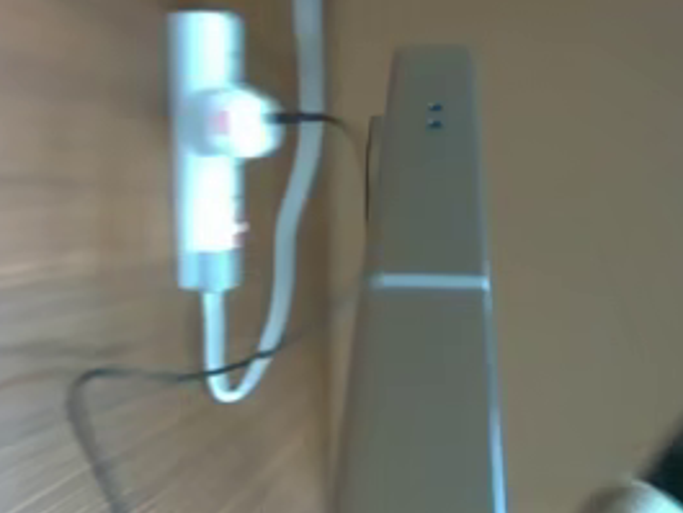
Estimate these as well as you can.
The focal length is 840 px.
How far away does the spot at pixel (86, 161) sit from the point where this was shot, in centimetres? Depth: 51.5 centimetres.
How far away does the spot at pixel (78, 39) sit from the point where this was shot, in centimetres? Depth: 50.6 centimetres.
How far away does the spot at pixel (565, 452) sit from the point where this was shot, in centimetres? Depth: 99.0 centimetres.
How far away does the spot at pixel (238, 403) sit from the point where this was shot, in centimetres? Depth: 75.2 centimetres.
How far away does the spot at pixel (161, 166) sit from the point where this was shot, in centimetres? Depth: 60.5 centimetres.
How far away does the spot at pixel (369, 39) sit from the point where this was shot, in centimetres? Depth: 102.0 centimetres.
